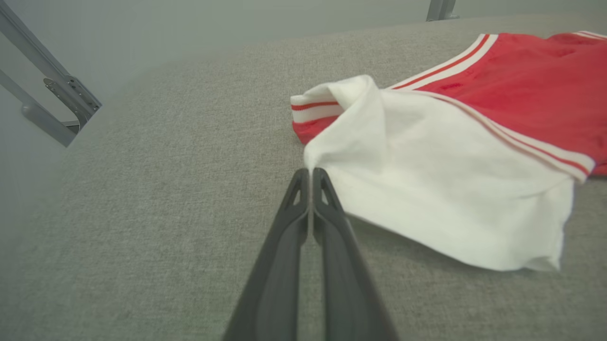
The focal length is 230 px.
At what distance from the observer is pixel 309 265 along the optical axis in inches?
4.63

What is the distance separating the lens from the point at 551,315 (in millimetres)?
91

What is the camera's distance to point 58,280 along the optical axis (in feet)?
0.442

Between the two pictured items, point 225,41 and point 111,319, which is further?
point 225,41

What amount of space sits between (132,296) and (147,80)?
25.8 cm

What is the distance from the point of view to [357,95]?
0.412 ft

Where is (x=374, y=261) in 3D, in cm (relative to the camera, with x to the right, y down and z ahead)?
(3.6, 4.9, 11.4)

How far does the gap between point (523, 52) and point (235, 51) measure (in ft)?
0.934

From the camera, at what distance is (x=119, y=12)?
0.518 meters

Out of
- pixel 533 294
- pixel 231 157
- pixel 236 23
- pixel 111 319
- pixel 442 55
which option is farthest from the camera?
pixel 236 23

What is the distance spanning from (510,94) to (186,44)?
26.32 inches

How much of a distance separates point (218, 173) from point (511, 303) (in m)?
0.173

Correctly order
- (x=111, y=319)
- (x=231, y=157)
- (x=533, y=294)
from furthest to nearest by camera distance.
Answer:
1. (x=231, y=157)
2. (x=111, y=319)
3. (x=533, y=294)

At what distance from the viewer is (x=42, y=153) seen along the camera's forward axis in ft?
1.866

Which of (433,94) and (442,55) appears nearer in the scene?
(433,94)

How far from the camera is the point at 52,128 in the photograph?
58.5 cm

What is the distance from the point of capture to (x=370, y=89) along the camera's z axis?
4.92 inches

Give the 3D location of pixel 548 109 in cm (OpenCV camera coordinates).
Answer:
(14.9, -3.3, 13.4)

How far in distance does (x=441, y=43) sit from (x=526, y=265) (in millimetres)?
209

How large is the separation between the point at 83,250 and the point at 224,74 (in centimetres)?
19.4

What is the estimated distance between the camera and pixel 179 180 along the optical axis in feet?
0.540

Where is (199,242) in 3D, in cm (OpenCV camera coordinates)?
(-6.0, 4.6, 13.4)

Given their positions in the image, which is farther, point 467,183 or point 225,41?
point 225,41
